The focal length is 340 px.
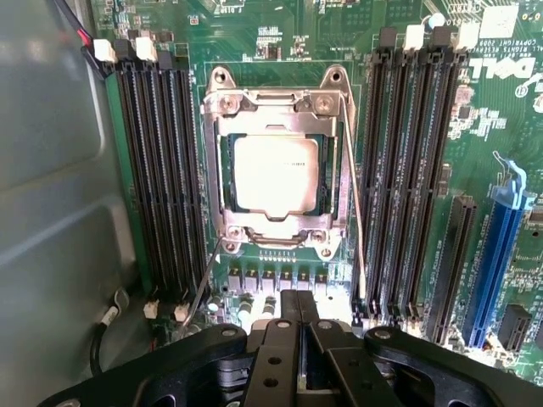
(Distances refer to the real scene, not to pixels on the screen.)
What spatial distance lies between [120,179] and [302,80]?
0.386 feet

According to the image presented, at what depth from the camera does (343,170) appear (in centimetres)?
17.2

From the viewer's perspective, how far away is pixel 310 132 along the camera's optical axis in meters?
0.162

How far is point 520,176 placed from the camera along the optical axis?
0.150 metres

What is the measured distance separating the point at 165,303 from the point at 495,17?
0.228 m

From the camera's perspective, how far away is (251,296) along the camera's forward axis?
8.40 inches

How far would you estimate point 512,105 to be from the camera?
152 millimetres

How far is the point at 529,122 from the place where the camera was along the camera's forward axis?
0.504 ft

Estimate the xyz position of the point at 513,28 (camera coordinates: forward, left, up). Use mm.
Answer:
(141, -104, 77)

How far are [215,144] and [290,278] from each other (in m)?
0.090

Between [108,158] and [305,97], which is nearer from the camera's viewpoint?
[305,97]

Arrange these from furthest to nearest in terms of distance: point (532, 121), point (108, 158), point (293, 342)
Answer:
point (108, 158) > point (532, 121) > point (293, 342)

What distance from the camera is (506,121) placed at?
0.155 m

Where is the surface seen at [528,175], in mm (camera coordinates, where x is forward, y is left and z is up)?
(163, -127, 16)

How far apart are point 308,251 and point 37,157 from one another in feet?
0.462

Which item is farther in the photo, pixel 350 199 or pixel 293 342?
pixel 350 199

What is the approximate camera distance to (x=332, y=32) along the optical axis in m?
0.152
